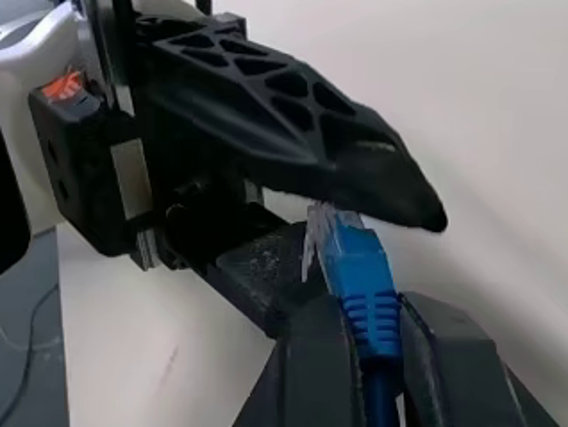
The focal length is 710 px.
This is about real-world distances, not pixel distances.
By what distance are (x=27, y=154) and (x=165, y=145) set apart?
0.136ft

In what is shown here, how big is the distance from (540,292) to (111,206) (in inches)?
4.67

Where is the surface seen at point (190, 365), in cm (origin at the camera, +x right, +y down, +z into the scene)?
(-3.2, 5.3, 24.2)

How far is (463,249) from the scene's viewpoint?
0.22m

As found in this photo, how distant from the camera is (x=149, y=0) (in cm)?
18.4

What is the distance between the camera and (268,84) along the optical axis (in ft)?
0.44

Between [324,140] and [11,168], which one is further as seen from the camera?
[11,168]

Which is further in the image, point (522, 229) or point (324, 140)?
point (522, 229)

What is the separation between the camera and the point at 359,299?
0.09 meters

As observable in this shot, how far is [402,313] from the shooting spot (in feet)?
0.29

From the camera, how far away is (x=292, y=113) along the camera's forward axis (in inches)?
5.05

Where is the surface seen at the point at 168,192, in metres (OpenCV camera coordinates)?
(-0.029, -0.005, 0.180)

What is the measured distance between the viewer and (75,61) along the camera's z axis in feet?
0.60

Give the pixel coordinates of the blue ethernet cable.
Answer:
(367, 292)

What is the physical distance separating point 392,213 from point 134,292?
18.8 cm

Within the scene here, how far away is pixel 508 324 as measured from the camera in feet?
0.64

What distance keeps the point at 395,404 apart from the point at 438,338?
12 millimetres

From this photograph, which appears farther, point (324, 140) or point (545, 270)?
point (545, 270)
